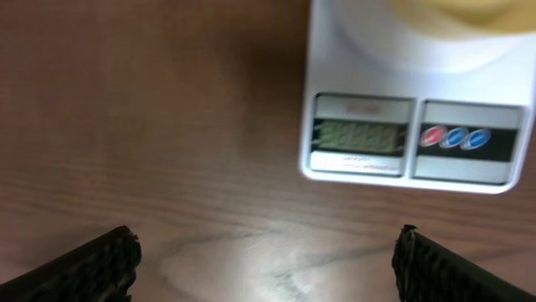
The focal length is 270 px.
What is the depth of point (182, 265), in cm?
22.3
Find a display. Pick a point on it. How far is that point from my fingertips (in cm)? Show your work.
Where the fingertips would meet: pixel (267, 247), depth ~ 9.5 cm
Display: pixel (354, 137), depth ~ 19.0 cm
Forward = object depth - fingertip depth = 19.0 - 9.5 = 9.5 cm
Right of the fingertips ~ 6.0 cm
Down from the fingertips ~ -4.4 cm
Total distance = sqrt(forward**2 + right**2 + down**2) = sqrt(9.5**2 + 6.0**2 + (-4.4)**2) = 12.1 cm
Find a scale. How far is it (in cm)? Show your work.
Pixel: (417, 120)
Edge pixels: (412, 187), (424, 34)
Apparent span = sqrt((424 - 412)**2 + (187 - 34)**2) = 153 px
Physical span ~ 10.2 cm
Depth = focal length * physical span / apparent span = 270 * 10.2 / 153 = 18.0 cm
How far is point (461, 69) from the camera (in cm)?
17.6
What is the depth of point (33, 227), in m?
0.23
